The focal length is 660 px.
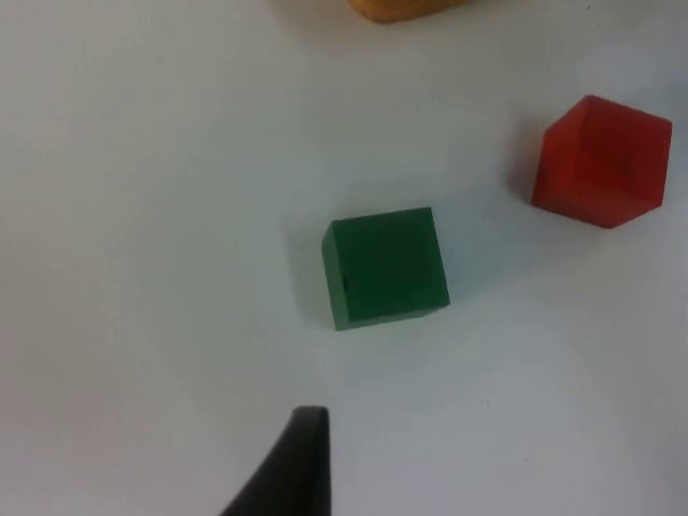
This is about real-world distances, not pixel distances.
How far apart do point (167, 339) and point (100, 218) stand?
0.07 m

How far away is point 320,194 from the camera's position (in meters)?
0.36

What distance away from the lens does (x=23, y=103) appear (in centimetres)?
35.0

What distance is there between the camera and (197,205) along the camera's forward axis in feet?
1.15

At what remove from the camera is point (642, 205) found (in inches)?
13.45

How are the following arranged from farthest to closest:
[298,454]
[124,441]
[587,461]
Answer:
[587,461] → [124,441] → [298,454]

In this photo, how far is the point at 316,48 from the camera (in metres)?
0.38

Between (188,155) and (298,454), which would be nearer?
(298,454)

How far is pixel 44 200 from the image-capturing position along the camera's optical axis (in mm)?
341

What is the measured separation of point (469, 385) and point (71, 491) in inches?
8.01

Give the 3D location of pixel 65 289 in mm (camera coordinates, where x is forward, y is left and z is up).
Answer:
(333, 142, -10)

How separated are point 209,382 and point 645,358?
0.781ft

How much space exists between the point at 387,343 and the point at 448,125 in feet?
0.43

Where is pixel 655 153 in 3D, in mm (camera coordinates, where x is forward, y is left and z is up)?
(342, -157, 60)

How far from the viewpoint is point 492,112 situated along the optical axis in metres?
0.39

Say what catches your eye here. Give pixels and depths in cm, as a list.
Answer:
- green cube (385, 267): 31.0 cm

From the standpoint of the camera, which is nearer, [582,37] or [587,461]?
[587,461]

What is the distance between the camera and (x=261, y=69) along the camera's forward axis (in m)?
0.37
